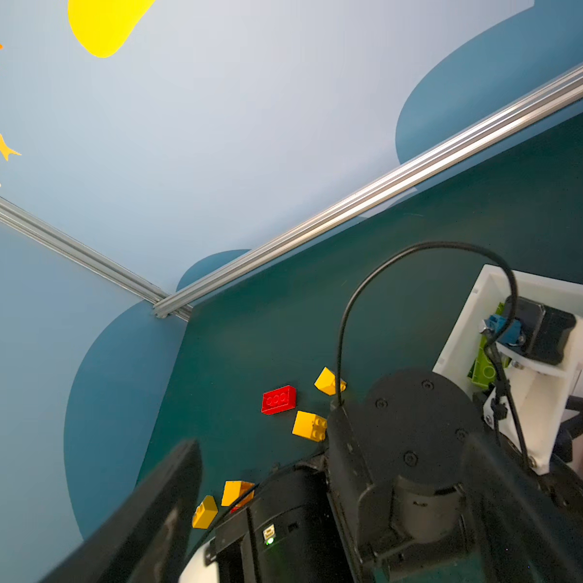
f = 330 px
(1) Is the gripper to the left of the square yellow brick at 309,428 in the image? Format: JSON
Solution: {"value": false}
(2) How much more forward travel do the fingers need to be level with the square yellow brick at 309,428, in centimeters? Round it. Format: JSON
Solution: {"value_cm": 28}
